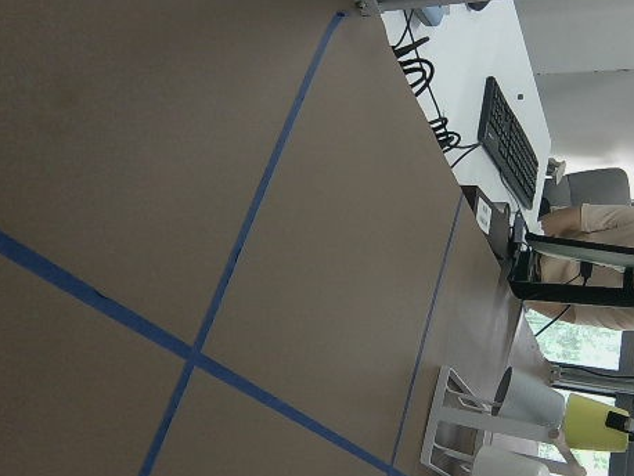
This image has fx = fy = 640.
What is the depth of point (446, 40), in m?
1.139
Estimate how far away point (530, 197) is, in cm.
166.2
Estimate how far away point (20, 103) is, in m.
0.335
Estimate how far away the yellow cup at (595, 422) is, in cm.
84.4
